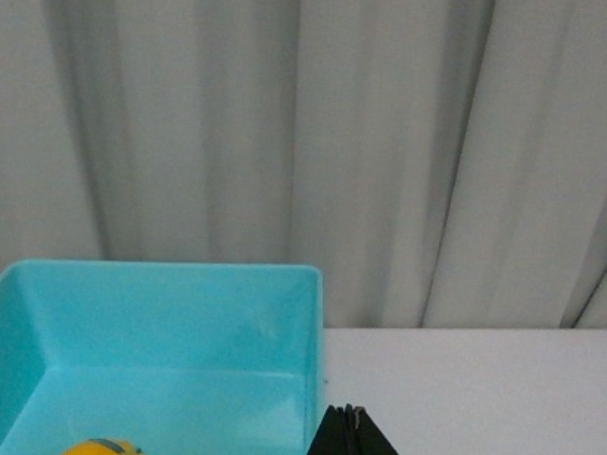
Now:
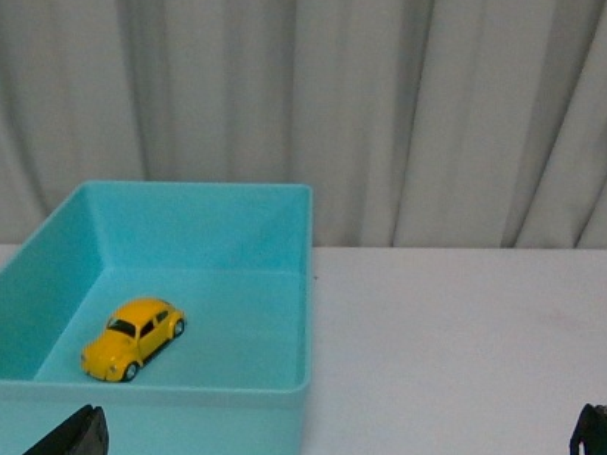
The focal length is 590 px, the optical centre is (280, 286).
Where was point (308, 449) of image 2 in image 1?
out of view
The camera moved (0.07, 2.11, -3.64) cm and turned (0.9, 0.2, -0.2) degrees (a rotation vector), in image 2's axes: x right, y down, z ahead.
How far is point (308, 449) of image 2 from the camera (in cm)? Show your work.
In image 1: out of view, so can't triangulate
Estimated depth ~ 43.4 cm
